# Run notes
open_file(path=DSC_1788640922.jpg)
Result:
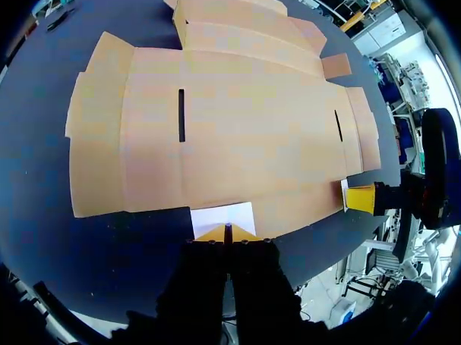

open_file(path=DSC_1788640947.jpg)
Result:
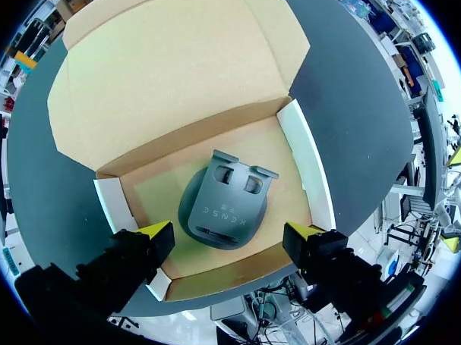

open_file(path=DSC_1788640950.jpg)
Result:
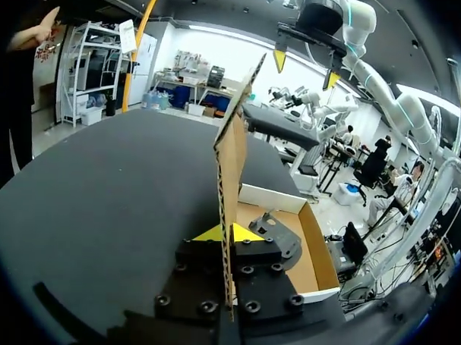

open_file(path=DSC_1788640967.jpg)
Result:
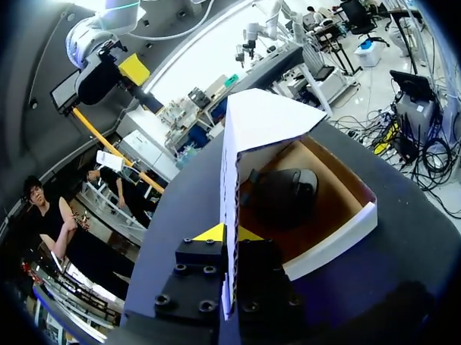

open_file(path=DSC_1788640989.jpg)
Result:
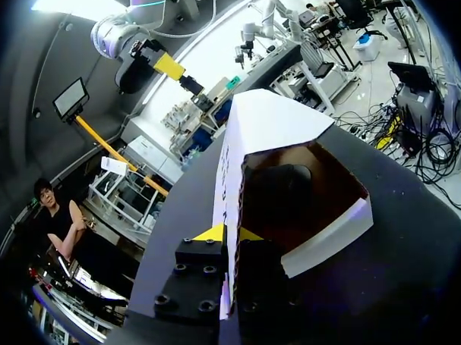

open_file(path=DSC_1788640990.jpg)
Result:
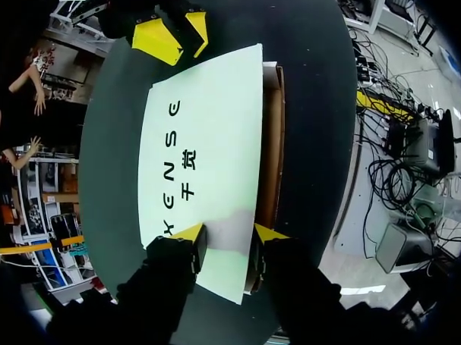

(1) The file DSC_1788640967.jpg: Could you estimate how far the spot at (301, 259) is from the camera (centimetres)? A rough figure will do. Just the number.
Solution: 12
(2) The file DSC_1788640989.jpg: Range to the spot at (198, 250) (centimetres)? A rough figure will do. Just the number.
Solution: 8
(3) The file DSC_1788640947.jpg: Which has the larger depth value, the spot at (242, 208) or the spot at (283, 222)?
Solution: spot at (283, 222)
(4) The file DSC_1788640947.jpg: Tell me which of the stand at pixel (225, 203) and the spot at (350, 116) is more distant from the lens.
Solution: spot at (350, 116)
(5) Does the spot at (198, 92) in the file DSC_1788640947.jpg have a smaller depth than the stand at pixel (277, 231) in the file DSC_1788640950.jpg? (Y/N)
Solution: Y.
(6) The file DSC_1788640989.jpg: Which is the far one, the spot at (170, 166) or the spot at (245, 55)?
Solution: spot at (170, 166)
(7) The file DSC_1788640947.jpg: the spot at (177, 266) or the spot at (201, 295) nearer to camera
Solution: spot at (201, 295)
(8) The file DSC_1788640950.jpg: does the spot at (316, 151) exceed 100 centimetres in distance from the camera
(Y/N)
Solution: Y.
